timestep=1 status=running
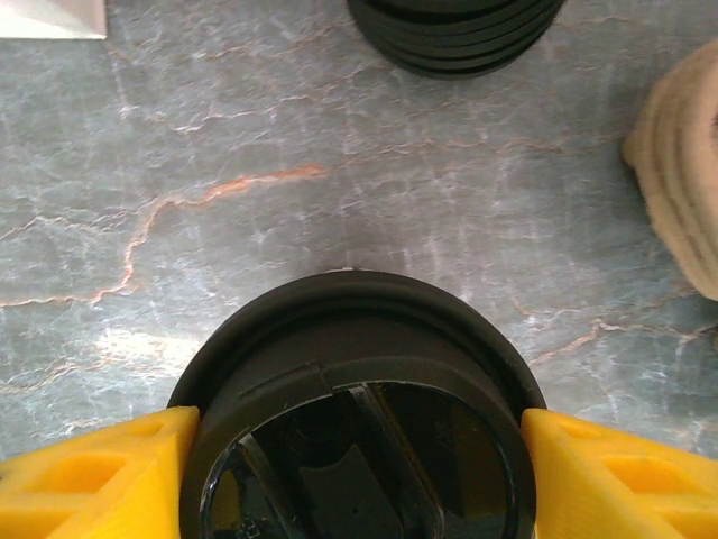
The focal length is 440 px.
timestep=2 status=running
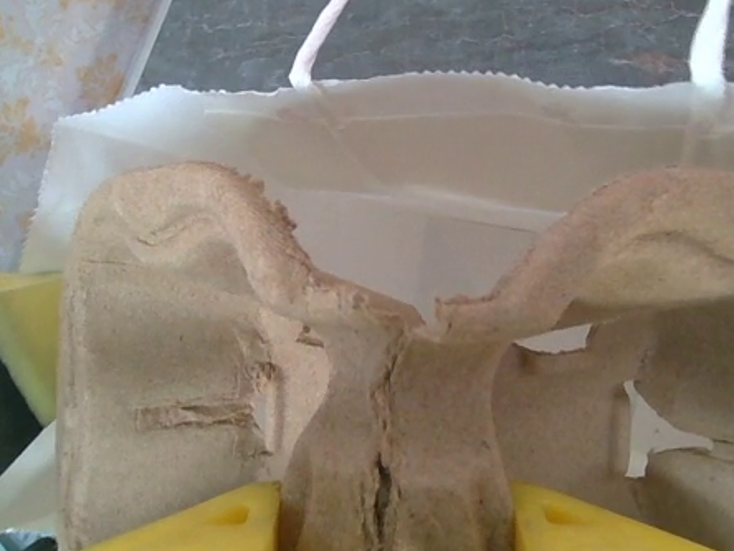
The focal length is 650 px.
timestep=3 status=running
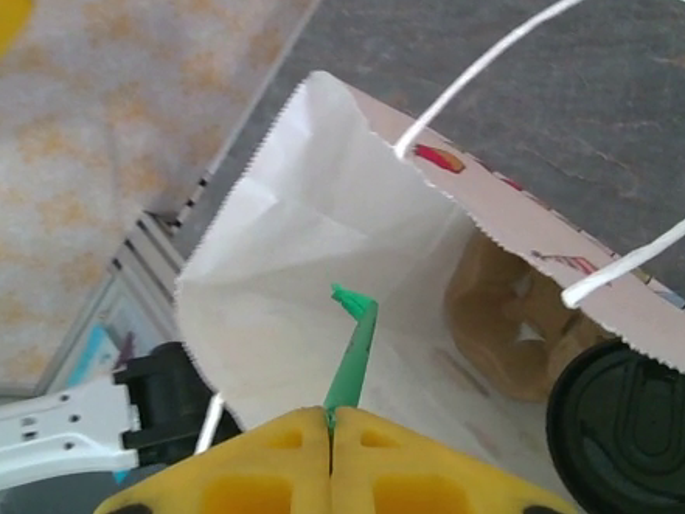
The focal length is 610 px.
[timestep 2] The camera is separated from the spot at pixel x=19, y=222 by 597 mm.
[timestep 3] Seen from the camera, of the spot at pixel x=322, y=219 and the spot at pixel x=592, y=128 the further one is the spot at pixel x=592, y=128.
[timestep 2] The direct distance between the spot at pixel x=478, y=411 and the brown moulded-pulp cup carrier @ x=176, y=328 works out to 63 mm.
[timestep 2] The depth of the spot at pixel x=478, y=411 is 81 mm.
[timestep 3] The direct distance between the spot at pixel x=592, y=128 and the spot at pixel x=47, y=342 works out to 679 mm.
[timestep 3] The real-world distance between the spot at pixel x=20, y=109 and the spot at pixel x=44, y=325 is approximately 288 mm.
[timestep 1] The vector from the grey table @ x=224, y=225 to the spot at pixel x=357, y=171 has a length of 65 mm.
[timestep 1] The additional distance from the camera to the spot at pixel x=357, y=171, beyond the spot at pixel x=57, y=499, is 140 mm.
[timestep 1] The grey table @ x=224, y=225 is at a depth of 199 mm.
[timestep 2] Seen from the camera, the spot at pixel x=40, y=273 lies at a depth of 169 mm.
